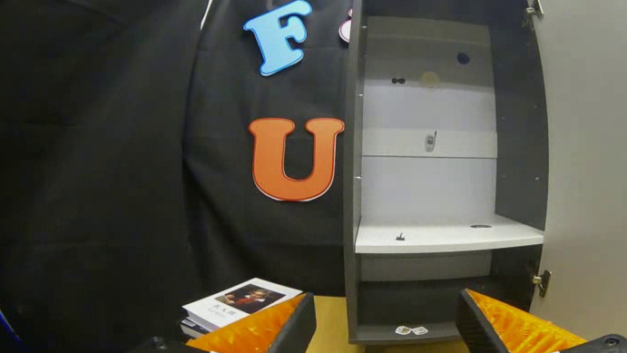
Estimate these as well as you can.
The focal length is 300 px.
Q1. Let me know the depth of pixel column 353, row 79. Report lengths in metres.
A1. 0.406 m.

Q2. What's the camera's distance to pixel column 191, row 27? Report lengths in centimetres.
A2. 95.1 cm.

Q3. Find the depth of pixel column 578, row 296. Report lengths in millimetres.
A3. 252 mm.

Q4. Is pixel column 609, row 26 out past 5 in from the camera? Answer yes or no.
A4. Yes.

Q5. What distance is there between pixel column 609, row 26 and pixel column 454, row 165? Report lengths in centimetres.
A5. 50.8 cm.

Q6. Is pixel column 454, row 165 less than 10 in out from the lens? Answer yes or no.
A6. No.

